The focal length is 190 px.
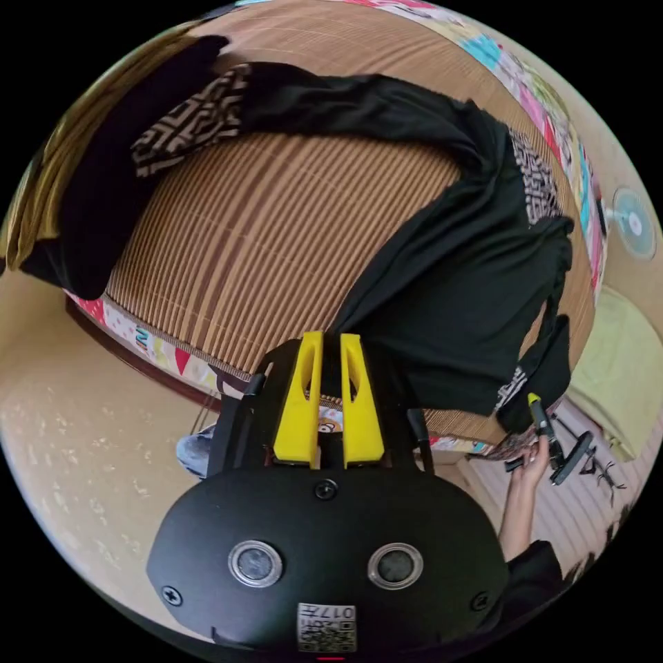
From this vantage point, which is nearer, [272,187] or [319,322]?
[272,187]

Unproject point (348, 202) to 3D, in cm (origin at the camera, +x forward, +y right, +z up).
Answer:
(23.2, 1.8, 18.9)

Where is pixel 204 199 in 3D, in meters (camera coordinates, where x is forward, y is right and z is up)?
(0.194, -0.186, 0.195)

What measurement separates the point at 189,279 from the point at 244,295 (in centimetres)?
9.5

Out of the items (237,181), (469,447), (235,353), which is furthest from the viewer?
(469,447)

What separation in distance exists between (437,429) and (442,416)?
0.054 meters

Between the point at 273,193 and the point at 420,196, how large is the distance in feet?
0.722

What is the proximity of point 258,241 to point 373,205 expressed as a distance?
17.0 cm

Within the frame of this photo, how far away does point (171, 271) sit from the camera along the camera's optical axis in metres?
0.225

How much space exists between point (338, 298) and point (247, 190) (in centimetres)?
20.7

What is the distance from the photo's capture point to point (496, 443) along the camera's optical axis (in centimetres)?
61.5

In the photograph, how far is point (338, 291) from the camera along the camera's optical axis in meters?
0.286

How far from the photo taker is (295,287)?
27.4 centimetres

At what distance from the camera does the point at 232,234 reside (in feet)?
0.736

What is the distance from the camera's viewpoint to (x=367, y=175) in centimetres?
21.6

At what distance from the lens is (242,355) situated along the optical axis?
0.293m

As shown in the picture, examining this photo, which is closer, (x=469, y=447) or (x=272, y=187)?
(x=272, y=187)

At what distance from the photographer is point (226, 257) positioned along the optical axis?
0.236m

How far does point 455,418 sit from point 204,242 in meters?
0.719

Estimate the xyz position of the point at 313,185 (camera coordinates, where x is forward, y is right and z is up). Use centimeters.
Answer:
(21.4, -2.9, 20.7)

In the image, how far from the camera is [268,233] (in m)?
0.233

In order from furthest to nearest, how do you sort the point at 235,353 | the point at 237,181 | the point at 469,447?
the point at 469,447, the point at 235,353, the point at 237,181

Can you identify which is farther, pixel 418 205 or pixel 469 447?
pixel 469 447
